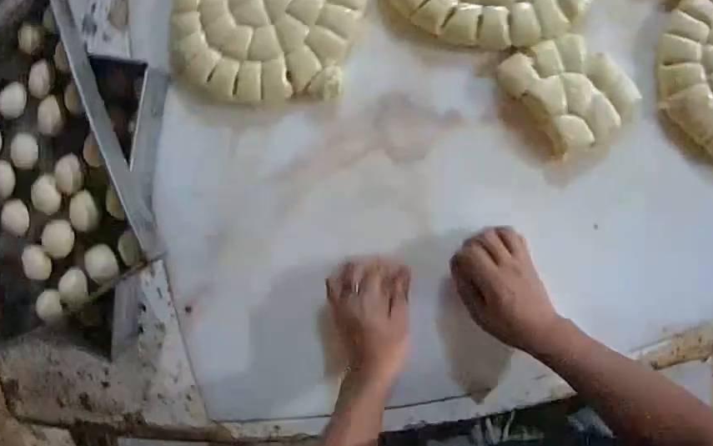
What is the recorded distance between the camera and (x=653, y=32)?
1.685ft

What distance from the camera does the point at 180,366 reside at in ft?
2.267

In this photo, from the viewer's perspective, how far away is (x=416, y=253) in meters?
0.605

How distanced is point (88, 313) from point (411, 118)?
0.544 m

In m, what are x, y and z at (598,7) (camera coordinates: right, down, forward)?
(0.291, -0.250, 0.525)

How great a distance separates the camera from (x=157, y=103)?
649mm

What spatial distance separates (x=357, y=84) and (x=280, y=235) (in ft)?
0.679

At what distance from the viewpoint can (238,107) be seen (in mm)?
622

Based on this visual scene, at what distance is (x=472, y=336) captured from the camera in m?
0.604

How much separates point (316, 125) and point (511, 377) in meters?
0.394

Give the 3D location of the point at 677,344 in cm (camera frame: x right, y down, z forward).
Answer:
(40.9, 17.8, 56.1)

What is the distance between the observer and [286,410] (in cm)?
65.8

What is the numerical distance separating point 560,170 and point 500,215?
0.286 feet

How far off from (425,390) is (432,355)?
5.0 cm

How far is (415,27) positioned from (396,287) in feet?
1.016

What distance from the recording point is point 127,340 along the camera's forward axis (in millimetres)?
680

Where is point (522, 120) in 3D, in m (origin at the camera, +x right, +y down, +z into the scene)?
(0.192, -0.115, 0.563)

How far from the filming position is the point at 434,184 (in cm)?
59.5
